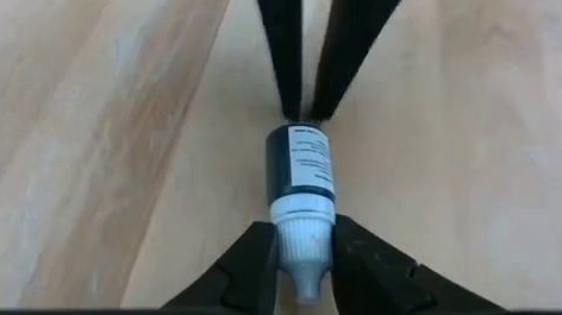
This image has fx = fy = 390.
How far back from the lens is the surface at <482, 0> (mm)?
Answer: Somewhere near 195 mm.
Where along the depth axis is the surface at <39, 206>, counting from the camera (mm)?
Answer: Approximately 110 mm.
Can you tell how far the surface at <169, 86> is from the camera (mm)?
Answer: 139 mm from the camera.
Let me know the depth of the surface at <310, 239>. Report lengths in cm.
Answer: It's roughly 9.5 cm from the lens.
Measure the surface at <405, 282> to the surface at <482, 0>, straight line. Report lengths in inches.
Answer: About 7.1 in apart.
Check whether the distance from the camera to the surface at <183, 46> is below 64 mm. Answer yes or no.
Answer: No
